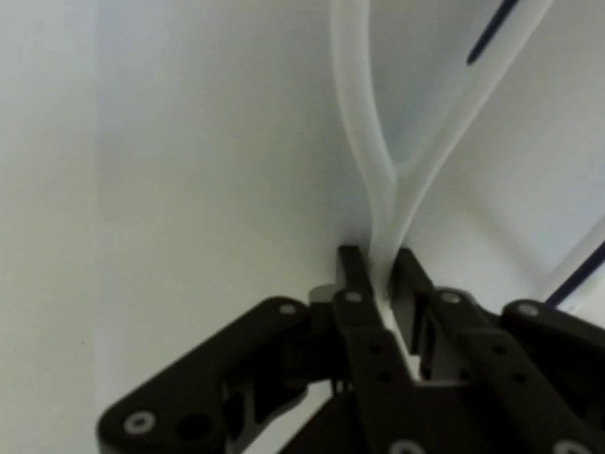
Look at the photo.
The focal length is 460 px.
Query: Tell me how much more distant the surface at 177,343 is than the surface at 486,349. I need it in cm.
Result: Approximately 8.6cm
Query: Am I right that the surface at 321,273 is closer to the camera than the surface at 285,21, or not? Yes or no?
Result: No
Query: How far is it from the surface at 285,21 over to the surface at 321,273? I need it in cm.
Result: Approximately 8.4cm
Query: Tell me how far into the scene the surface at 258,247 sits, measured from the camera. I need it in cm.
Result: Approximately 16.2cm
